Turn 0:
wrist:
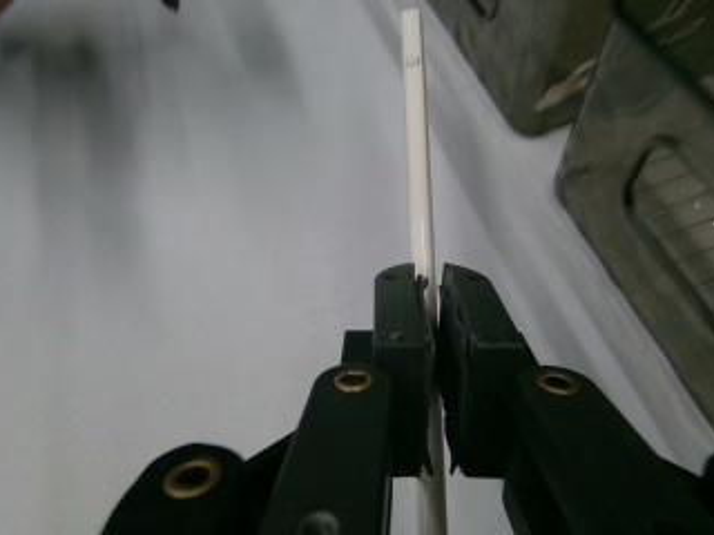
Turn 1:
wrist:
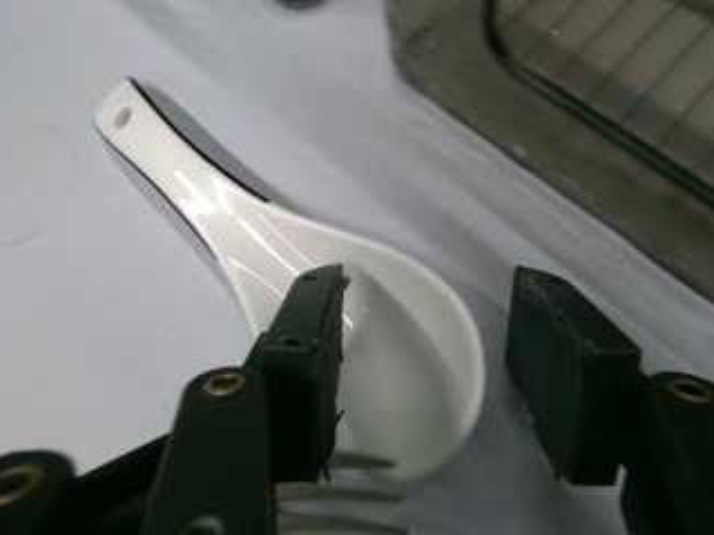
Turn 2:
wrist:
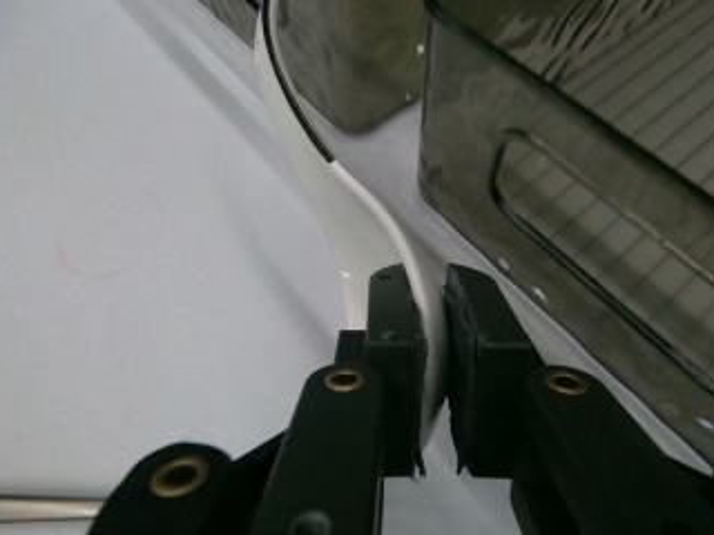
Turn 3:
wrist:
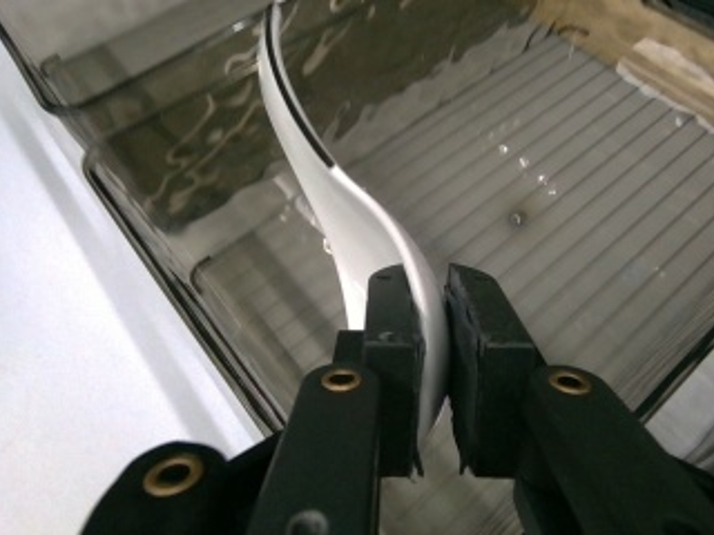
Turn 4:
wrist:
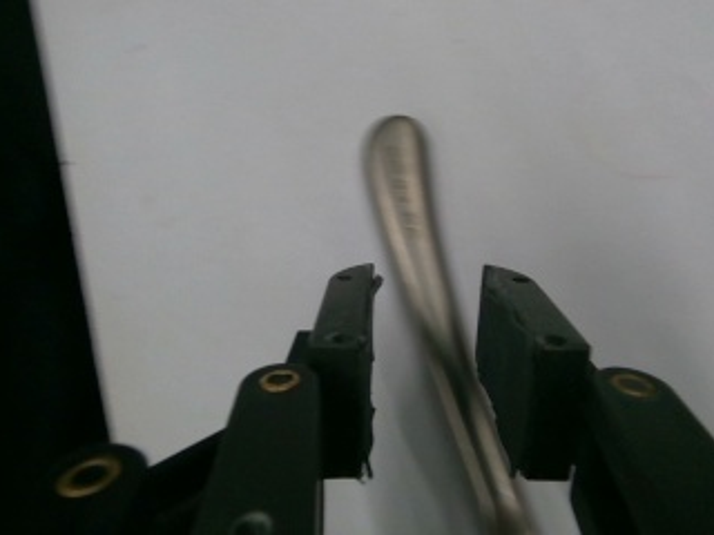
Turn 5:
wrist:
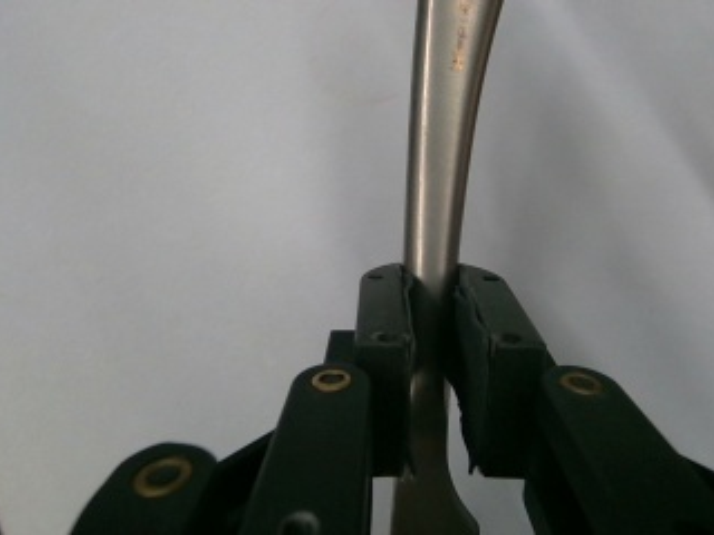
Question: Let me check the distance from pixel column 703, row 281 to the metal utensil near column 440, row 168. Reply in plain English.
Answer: Straight-line distance, pixel column 703, row 281 to the metal utensil near column 440, row 168: 10.3 cm.

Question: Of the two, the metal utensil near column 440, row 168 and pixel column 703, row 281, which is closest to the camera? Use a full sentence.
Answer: Of the metal utensil near column 440, row 168 and pixel column 703, row 281, the lower depth value goes to the metal utensil near column 440, row 168.

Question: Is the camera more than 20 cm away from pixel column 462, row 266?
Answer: No.

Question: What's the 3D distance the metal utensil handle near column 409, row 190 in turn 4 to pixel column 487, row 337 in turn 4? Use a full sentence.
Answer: The metal utensil handle near column 409, row 190 in turn 4 and pixel column 487, row 337 in turn 4 sit about 5.8 cm from each other.

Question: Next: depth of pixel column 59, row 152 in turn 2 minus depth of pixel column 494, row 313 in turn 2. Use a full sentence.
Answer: With pixel column 494, row 313 in turn 2 set to zero depth, pixel column 59, row 152 in turn 2 sits at 12.1 cm.

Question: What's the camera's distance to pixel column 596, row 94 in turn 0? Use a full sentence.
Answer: The depth of pixel column 596, row 94 in turn 0 is 13.7 cm.

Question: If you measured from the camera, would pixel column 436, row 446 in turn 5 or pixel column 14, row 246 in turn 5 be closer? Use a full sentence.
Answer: Of pixel column 436, row 446 in turn 5 and pixel column 14, row 246 in turn 5, the camera is closer to pixel column 436, row 446 in turn 5.

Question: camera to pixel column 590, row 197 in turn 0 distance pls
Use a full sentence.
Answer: The distance from the camera to pixel column 590, row 197 in turn 0 is 16.0 cm.

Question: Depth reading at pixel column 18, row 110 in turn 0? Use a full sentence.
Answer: Along the camera's viewing axis, pixel column 18, row 110 in turn 0 is 24.9 cm out.

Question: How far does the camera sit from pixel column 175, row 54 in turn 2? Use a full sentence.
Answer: The image puts pixel column 175, row 54 in turn 2 at a depth of 22.6 cm.

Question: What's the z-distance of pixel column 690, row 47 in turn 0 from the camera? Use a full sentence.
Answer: From the lens, pixel column 690, row 47 in turn 0 is about 17.2 cm away.

